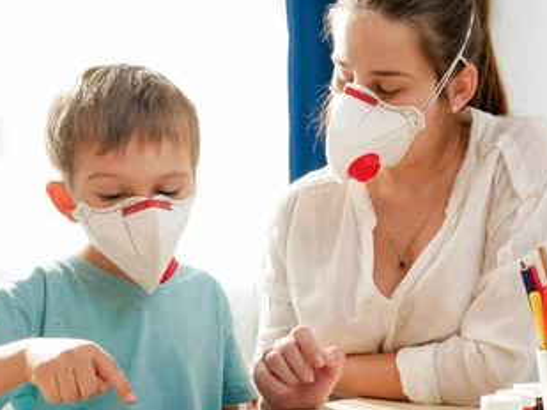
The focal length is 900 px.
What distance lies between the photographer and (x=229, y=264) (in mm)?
2317

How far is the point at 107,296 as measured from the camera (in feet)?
3.47

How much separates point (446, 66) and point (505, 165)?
0.61 ft

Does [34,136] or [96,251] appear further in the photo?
[34,136]

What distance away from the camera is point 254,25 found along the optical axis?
2.42 m

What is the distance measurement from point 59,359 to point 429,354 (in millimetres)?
557

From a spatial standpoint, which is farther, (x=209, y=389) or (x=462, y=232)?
(x=462, y=232)

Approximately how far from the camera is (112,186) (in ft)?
3.32

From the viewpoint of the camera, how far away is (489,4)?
5.08 feet

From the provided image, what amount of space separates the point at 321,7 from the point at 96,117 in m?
1.61

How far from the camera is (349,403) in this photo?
1.07 meters

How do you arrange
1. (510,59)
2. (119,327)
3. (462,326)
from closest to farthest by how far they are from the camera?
(119,327)
(462,326)
(510,59)

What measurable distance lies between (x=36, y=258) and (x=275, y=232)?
784 millimetres

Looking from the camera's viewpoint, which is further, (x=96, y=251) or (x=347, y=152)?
(x=347, y=152)

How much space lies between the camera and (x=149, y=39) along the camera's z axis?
2197 mm

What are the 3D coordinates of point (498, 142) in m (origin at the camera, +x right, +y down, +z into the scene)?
(0.34, -0.10, 1.39)

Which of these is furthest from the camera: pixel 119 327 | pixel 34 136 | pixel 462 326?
pixel 34 136

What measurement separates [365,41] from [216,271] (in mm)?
1072

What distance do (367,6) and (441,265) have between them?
41cm

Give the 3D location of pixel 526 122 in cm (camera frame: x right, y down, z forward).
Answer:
(39, -13, 142)

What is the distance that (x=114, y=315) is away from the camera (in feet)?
3.44

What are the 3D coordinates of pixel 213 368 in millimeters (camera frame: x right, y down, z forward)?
(-74, 202, 1107)

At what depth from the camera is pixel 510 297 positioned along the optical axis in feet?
4.00
